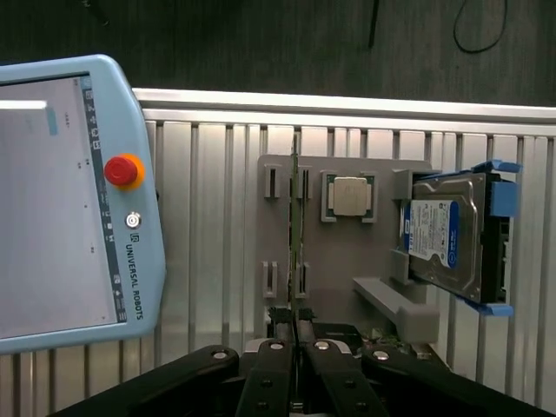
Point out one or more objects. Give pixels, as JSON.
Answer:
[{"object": "ram", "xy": [295, 226]}]

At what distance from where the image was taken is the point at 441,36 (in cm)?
130.0

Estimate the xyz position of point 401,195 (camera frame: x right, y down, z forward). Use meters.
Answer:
(0.139, -0.019, 0.382)

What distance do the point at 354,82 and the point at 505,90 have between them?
607 mm

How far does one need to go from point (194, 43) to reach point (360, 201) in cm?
109.0

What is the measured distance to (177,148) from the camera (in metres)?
0.395

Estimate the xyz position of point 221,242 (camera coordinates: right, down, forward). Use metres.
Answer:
(-0.066, 0.036, 0.403)

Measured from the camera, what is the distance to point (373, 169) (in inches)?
15.82

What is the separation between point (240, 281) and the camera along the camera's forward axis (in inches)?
15.95

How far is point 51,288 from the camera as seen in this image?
14.07 inches

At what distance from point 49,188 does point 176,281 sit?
16.7 centimetres

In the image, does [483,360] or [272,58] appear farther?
[272,58]

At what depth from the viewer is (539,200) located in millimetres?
427

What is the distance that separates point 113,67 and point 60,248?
19.6 centimetres

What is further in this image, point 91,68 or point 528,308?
point 528,308

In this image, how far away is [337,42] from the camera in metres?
1.261

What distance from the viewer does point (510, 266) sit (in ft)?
1.401
